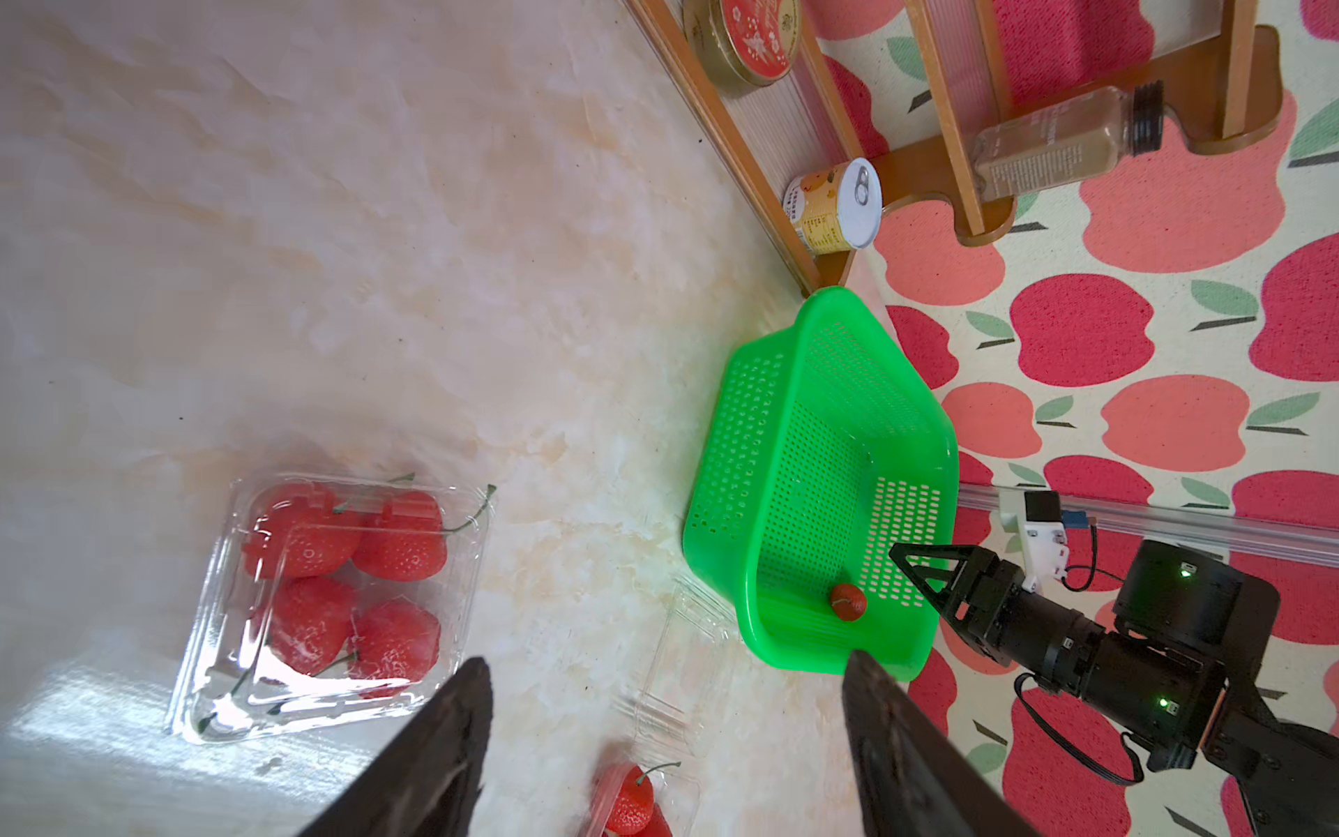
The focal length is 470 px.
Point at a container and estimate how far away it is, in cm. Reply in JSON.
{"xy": [830, 457], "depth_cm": 53.3}
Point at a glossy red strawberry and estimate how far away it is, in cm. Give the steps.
Location: (397, 632)
Edges: (390, 695), (400, 598)
Span in the image = sqrt((400 - 390)^2 + (695 - 598)^2) = 98 px
Real span: about 4.4 cm
Distance = focal length * real span / span in the image = 470 * 4.4 / 98 = 21.1 cm
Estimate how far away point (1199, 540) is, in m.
0.685
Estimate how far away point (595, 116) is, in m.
0.319
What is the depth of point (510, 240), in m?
0.282
